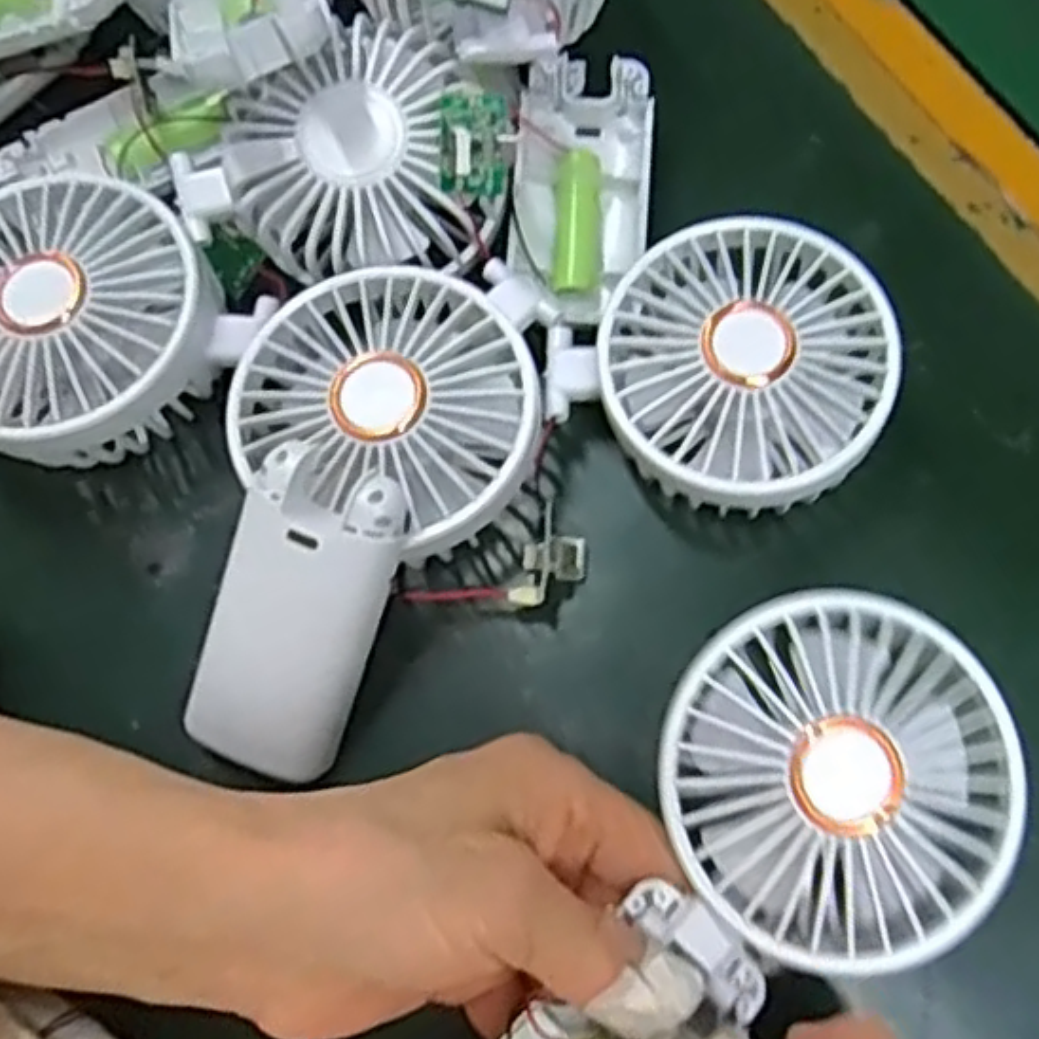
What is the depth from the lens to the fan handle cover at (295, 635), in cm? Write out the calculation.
Edges: (312, 444), (221, 757)
True size parallel to the image plane ≈ 9.0 cm
Size in pixels = √((312 - 221)² + (757 - 444)²) = 326 px
Focal length ≈ 1060 px
Depth = focal length × true size / size in pixels = 1060 × 9.0 / 326 = 29.3 cm
